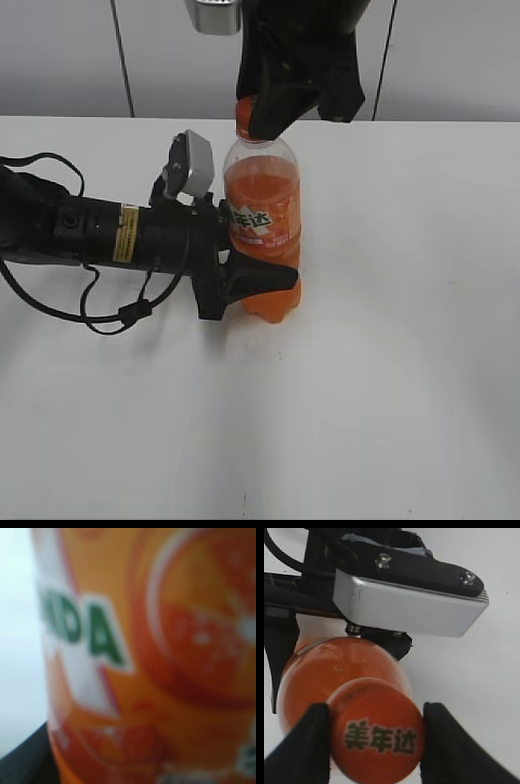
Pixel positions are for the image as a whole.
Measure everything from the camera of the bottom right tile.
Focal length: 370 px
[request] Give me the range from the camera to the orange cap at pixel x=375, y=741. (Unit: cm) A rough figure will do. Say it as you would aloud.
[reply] Ten centimetres
